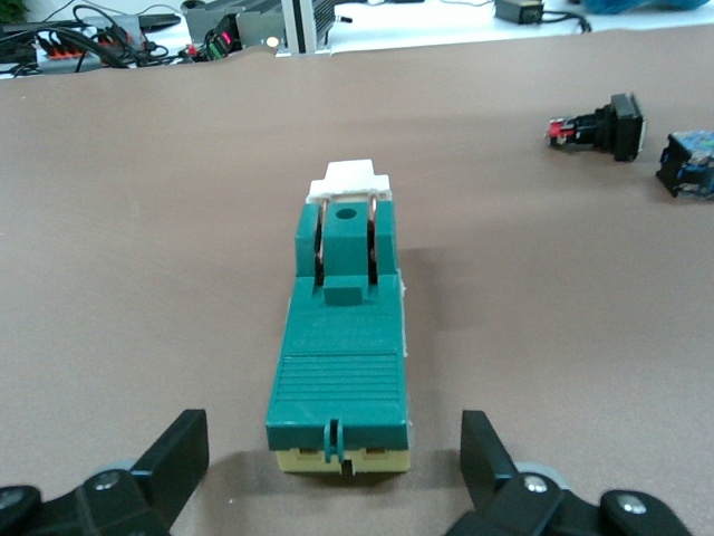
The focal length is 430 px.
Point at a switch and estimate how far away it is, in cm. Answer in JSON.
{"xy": [340, 335], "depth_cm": 15.4}
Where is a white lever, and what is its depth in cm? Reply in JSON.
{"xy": [349, 179], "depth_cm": 20.8}
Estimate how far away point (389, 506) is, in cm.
13.7
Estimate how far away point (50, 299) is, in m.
0.229
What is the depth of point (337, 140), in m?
0.377
